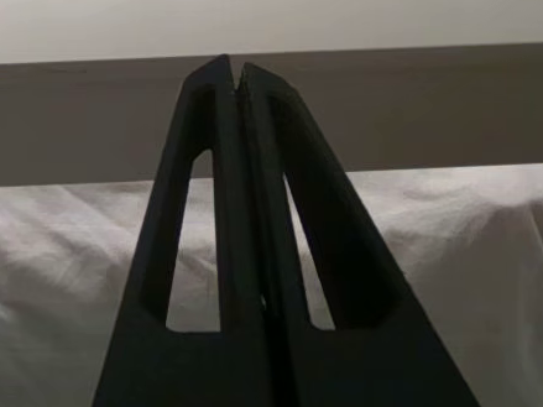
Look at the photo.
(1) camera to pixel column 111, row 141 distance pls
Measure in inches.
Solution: approximately 19.2 in
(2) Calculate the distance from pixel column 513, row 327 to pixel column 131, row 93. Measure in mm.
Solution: approximately 493 mm
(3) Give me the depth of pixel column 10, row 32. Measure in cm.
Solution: approximately 46.4 cm
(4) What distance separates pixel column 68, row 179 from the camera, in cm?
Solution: approximately 50.8 cm
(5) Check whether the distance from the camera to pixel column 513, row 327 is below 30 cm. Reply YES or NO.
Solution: NO
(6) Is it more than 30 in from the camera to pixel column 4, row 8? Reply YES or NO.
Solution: NO
